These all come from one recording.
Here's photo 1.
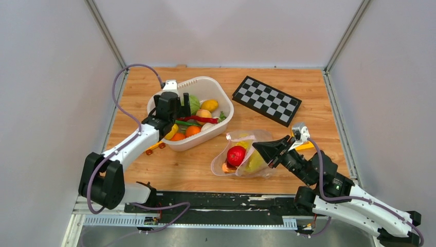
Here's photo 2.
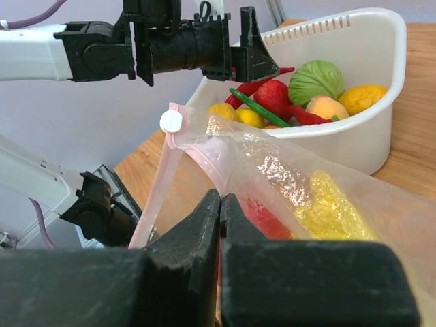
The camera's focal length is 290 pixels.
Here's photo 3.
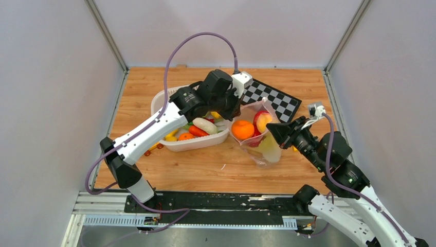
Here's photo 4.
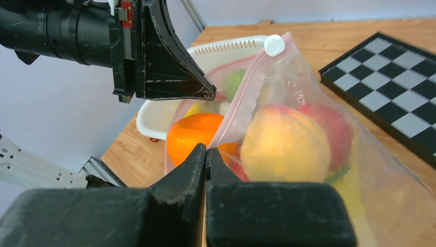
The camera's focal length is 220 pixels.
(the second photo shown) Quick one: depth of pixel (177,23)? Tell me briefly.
The image puts pixel (177,23) at a depth of 14.5 inches.
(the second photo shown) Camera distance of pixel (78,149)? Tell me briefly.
The z-distance from the camera to pixel (78,149) is 30.9 inches.
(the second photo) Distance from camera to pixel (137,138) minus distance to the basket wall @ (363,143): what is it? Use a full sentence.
The depth offset of pixel (137,138) relative to the basket wall @ (363,143) is 19.7 inches.
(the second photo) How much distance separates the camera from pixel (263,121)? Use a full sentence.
From where the picture was taken, pixel (263,121) is about 22.4 inches away.
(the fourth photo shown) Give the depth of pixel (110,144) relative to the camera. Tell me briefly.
Pixel (110,144) is at a depth of 33.6 inches.
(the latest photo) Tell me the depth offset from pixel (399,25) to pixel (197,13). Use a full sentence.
Seen from the camera, pixel (197,13) lies further off than pixel (399,25) by about 17.5 inches.
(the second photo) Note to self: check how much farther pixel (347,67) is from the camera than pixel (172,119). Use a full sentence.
Behind pixel (172,119), at a greater camera distance, sits pixel (347,67), by 12.9 inches.
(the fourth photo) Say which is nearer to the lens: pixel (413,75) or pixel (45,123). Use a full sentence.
Checking pixel (413,75) against pixel (45,123), the one with less depth is pixel (413,75).
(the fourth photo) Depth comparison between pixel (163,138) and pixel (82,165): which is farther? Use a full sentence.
Comparing how far pixel (163,138) and pixel (82,165) are from the camera, the farther is pixel (82,165).
